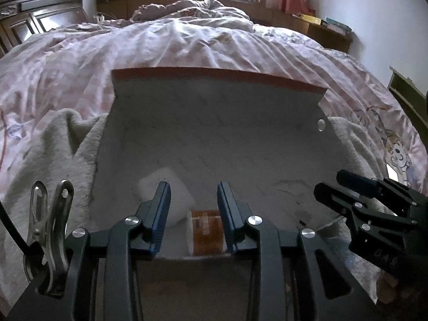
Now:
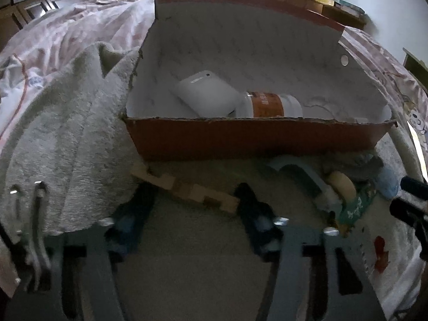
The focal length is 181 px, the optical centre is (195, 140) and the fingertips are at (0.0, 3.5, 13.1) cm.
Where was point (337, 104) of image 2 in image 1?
[304, 183]
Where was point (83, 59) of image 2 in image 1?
[51, 135]
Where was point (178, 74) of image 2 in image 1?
[139, 165]
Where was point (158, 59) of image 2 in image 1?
[122, 138]
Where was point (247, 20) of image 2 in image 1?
[211, 96]
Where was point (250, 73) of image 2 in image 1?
[212, 160]
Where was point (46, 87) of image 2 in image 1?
[23, 165]
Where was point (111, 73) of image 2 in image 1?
[78, 154]
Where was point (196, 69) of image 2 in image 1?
[156, 159]
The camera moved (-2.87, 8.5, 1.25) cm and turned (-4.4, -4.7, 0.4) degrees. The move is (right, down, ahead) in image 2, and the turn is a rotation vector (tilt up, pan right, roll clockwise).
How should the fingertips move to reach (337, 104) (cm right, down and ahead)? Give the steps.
Match in image 1: (304, 183)
Lens distortion: too large to triangulate
Depth by eye ≈ 18.0 cm
Right of the camera ≈ 18.9 cm
Down from the camera ≈ -4.8 cm
Offset = (right, down, depth) - fingertips = (18.9, -4.8, 18.0) - (0.0, 3.5, 13.1) = (18.9, -8.3, 4.9) cm
Between the fingers? no
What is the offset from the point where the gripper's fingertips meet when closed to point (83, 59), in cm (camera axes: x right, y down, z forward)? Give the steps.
Match in image 1: (51, 135)
Lens distortion: too large to triangulate
Depth by eye ≈ 18.2 cm
Right of the camera ≈ -14.4 cm
Down from the camera ≈ -10.5 cm
Offset = (right, down, depth) - fingertips = (-14.4, -10.5, 18.2) - (0.0, 3.5, 13.1) = (-14.4, -14.0, 5.1) cm
Between the fingers? no
